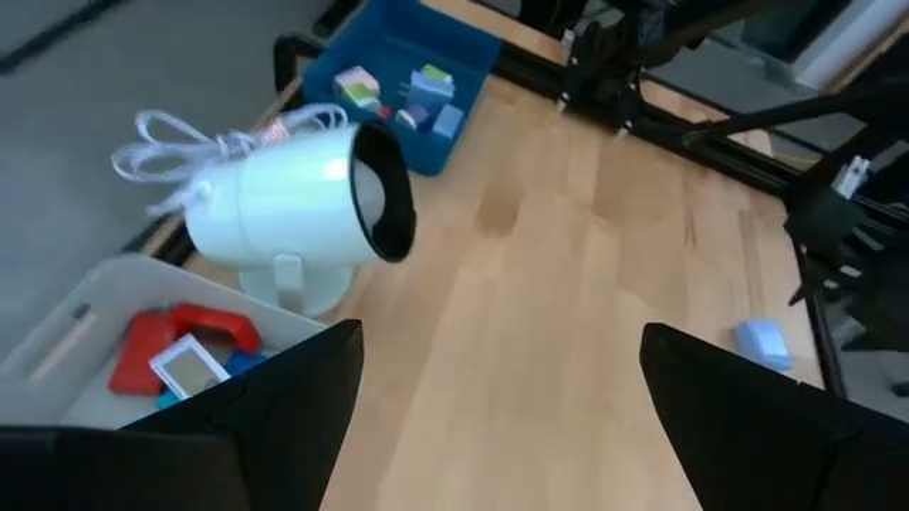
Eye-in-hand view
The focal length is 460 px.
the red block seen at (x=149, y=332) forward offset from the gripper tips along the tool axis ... 22.2 centimeters
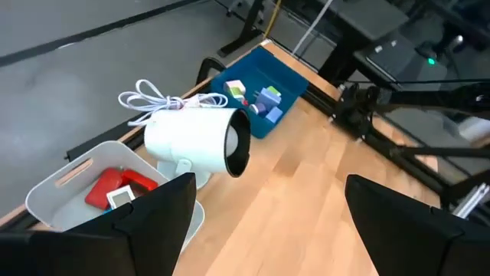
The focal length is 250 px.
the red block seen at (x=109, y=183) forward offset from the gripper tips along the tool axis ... 25.3 centimeters
